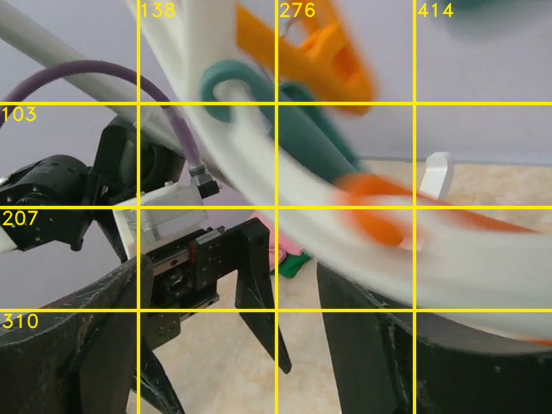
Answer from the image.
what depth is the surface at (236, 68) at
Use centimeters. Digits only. 8.7
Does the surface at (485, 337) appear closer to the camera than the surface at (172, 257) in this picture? yes
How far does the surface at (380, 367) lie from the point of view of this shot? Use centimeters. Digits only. 8.4
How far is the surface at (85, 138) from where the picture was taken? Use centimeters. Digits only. 72.3
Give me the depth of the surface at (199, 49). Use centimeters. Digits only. 8.8
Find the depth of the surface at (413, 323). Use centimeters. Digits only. 8.1
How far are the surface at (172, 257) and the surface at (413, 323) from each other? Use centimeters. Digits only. 21.4
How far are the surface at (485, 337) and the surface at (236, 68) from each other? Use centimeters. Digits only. 7.7
